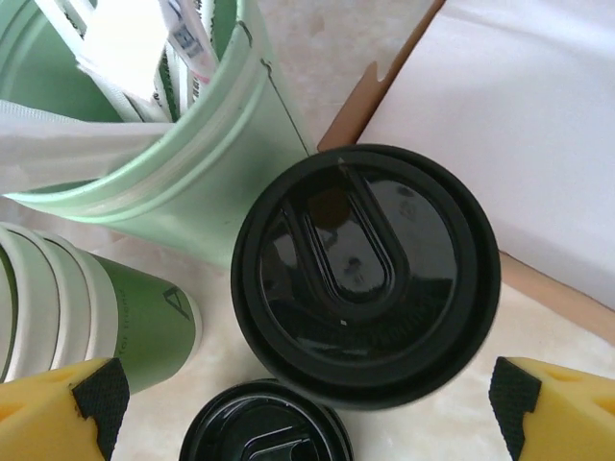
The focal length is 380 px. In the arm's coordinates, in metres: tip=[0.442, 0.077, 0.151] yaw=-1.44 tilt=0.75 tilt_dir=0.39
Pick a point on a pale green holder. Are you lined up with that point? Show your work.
Pale green holder: pixel (193, 183)
Going straight down, the gripper lands at: (323, 371)
Offset right in the picture ≈ -0.038 m
Offset up in the picture ≈ 0.056 m
Picture right, in the arm's axes = (cos(yaw), sin(yaw)) = (cos(-1.44), sin(-1.44)) = (0.130, -0.991)
Picture up, in the arm's axes = (-sin(yaw), cos(yaw)) = (0.991, 0.130)
Move = offset right × picture right + offset up × picture up = -0.038 × (0.130, -0.991) + 0.056 × (0.991, 0.130) = (0.051, 0.045) m
Target = tip + move = (0.442, 0.077) + (0.051, 0.045) = (0.493, 0.122) m
Distance to move = √(0.051² + 0.045²) = 0.068 m
Lined up (within 0.02 m)? 0.068 ≥ 0.02, so no
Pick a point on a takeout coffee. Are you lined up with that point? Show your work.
Takeout coffee: pixel (289, 369)
Going straight down, the gripper lands at: (323, 371)
Offset right in the picture ≈ -0.012 m
Offset up in the picture ≈ 0.001 m
Picture right, in the arm's axes = (cos(yaw), sin(yaw)) = (cos(-1.44), sin(-1.44)) = (0.130, -0.991)
Picture up, in the arm's axes = (-sin(yaw), cos(yaw)) = (0.991, 0.130)
Move = offset right × picture right + offset up × picture up = -0.012 × (0.130, -0.991) + 0.001 × (0.991, 0.130) = (-0.001, 0.012) m
Target = tip + move = (0.442, 0.077) + (-0.001, 0.012) = (0.441, 0.089) m
Distance to move = √((-0.001)² + 0.012²) = 0.012 m
Lined up (within 0.02 m)? 0.012 < 0.02, so yes
